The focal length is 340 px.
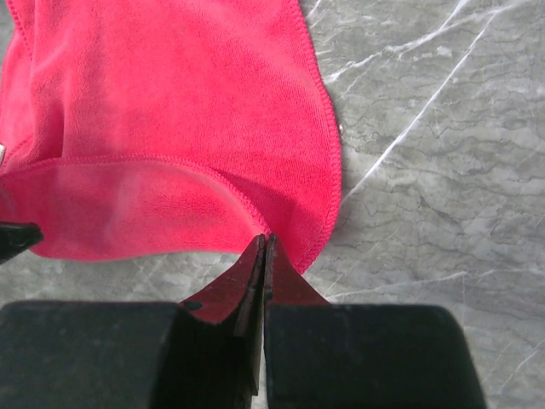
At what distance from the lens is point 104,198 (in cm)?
25.8

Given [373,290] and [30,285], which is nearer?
[373,290]

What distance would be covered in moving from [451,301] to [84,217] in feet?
0.90

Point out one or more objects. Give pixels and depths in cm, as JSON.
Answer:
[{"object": "towel", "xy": [170, 112], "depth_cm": 25.1}]

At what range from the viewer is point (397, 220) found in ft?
0.70

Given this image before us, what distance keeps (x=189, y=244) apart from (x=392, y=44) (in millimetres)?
194

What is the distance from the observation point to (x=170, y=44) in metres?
0.25

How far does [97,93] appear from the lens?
0.854 ft

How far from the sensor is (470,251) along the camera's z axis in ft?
0.66

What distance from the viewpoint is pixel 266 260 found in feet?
0.37

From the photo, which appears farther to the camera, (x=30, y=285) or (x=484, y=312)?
(x=30, y=285)

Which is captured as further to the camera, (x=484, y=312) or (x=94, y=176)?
(x=94, y=176)

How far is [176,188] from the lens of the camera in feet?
0.79

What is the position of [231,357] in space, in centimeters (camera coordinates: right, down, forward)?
(-0.8, 2.5, 5.4)

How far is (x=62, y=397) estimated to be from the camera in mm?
29

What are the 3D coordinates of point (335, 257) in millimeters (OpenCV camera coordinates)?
(38, 37, 227)

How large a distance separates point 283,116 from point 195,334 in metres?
0.20

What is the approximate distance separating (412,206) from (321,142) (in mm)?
71
